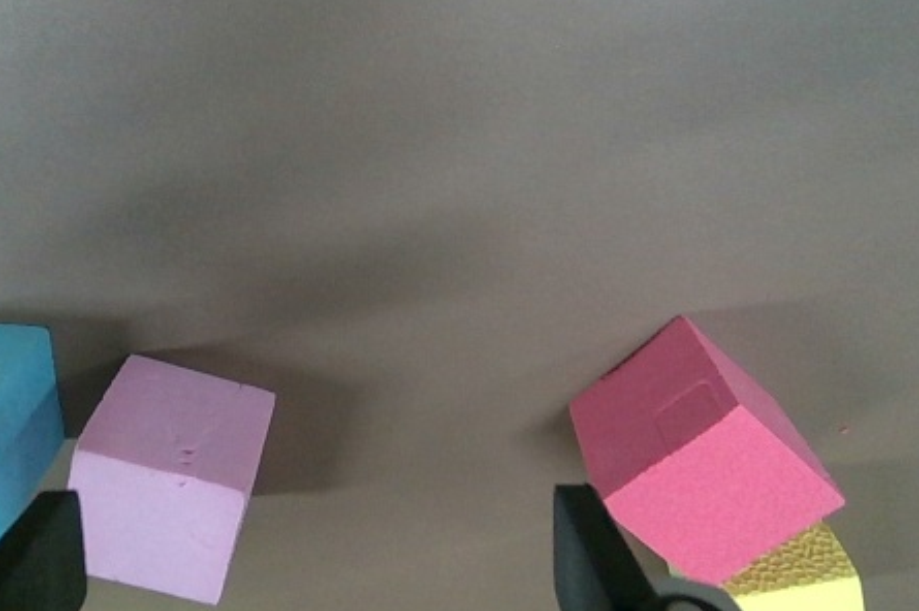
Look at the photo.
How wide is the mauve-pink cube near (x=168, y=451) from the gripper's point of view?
Approx. 6.2 centimetres.

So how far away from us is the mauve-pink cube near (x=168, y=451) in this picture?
Approx. 28.8 centimetres.

